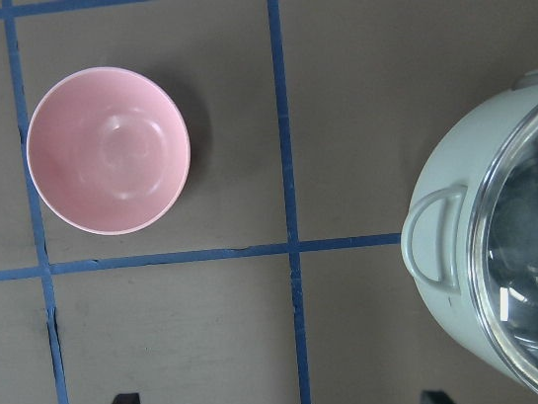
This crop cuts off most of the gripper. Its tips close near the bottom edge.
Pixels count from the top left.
[request] what's the in-plane offset to the pot at (440,227) from the tool tip's line
[inches]
[reply] That's 5.1 inches right and 1.9 inches up.
[request] how far forward along the tool axis is the pot at (440,227) relative to the finger tips
[inches]
[reply] Something like 6.7 inches.
